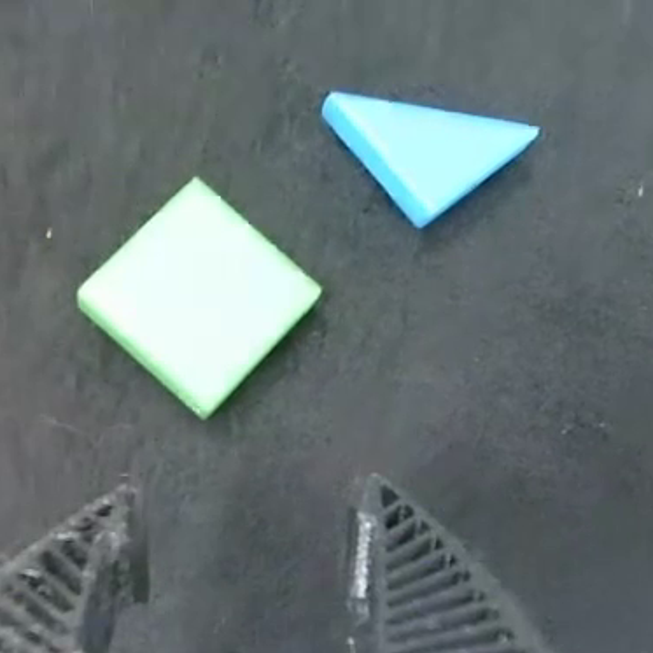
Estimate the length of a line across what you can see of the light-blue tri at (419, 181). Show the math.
Real size: about 2.5 cm
Opposite edges: (412, 223), (432, 108)
Size in the image = sqrt((432 - 412)^2 + (223 - 108)^2) = 117 px
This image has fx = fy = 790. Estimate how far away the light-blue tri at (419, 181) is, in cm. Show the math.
Distance = focal length * real size / size in the image = 790 * 2.5 / 117 = 16.9 cm
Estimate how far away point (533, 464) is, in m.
0.168
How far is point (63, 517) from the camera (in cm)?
15.5
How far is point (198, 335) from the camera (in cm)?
15.6
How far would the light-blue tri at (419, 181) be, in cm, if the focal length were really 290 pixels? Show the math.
Distance = focal length * real size / size in the image = 290 * 2.5 / 117 = 6.2 cm
